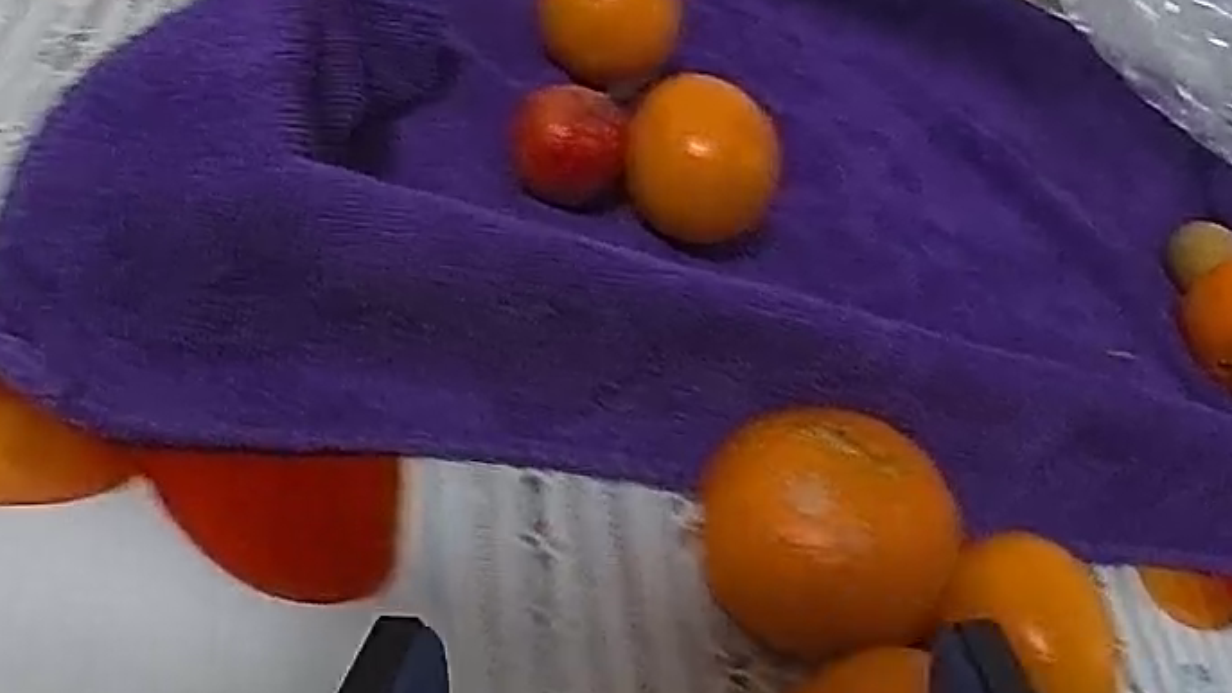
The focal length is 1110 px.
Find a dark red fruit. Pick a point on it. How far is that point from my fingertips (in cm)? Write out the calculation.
Where the fingertips would meet: pixel (688, 653), depth ≈ 13.1 cm
Dark red fruit: pixel (572, 131), depth ≈ 20.8 cm
Ahead = object depth - fingertip depth = 20.8 - 13.1 = 7.7 cm
Right of the fingertips ≈ -2.2 cm
Down from the fingertips ≈ -7.9 cm
Straight-line distance = √(ahead² + right² + down²) = √(7.7² + (-2.2)² + (-7.9)²) = 11.2 cm
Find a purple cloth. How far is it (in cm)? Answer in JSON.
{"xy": [272, 228], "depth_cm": 14.0}
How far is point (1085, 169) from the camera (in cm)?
37.7
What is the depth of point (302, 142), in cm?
14.7
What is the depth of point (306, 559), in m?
0.144
